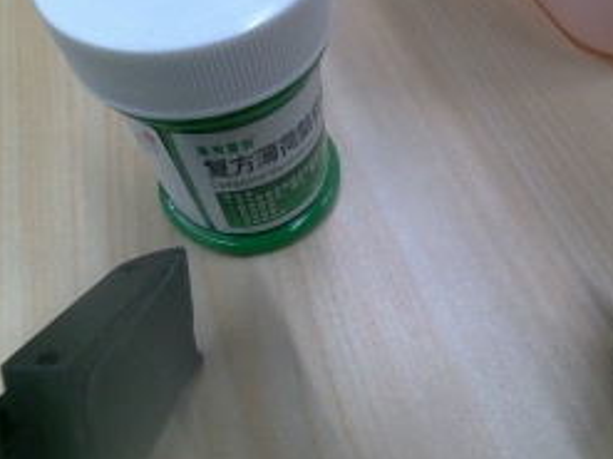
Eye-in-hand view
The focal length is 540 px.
Along the camera's viewing axis, the white-capped medicine bottle at column 209, row 98 is 2.9 inches out.
Along the camera's viewing axis, point column 90, row 117 is 5.5 inches out.
Along the camera's viewing axis, point column 286, row 294 is 4.3 inches out.
Along the camera's viewing axis, point column 281, row 356 is 4.1 inches out.
Along the camera's viewing axis, point column 274, row 209 is 4.1 inches out.
